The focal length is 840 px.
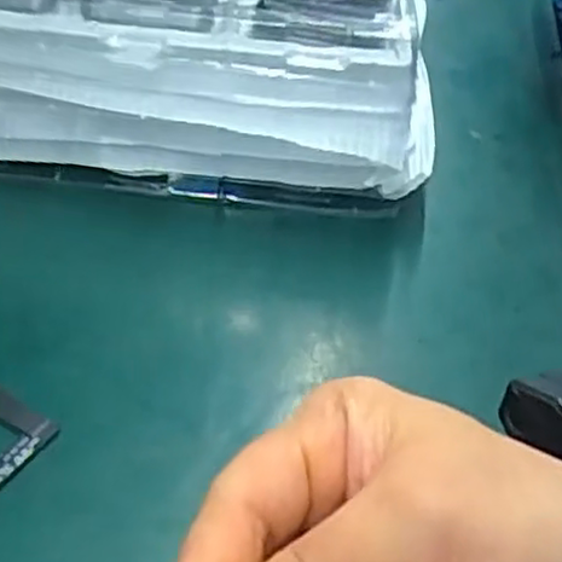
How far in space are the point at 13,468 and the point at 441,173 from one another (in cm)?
30.6

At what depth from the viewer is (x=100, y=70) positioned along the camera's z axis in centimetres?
44.0

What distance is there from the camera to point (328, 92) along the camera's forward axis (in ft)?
1.440

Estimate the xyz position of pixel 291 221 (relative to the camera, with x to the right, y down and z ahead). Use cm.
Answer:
(0.6, -3.4, 48.0)

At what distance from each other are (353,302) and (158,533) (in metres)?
0.174

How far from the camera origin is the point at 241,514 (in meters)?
0.199

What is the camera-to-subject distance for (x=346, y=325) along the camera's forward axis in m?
0.409

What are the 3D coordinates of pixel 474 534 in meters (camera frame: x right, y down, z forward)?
(0.041, 0.054, 0.179)

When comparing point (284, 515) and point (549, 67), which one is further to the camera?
point (549, 67)

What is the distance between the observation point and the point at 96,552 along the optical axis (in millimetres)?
288

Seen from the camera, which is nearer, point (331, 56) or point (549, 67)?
point (331, 56)

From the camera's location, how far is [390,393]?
8.61 inches

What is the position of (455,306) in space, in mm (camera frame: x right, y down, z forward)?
(87, 13, 423)

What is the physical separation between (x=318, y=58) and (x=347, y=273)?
0.115 meters

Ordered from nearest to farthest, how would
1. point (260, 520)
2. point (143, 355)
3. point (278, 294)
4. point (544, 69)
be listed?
point (260, 520)
point (143, 355)
point (278, 294)
point (544, 69)

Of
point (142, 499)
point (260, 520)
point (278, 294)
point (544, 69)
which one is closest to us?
point (260, 520)

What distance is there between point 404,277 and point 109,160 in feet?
0.581

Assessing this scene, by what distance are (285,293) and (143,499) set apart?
159 millimetres

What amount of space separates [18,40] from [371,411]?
32.2cm

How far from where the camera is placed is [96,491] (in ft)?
1.021

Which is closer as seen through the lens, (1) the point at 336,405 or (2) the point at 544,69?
(1) the point at 336,405

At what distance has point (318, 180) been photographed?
47.1 cm

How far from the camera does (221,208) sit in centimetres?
48.2
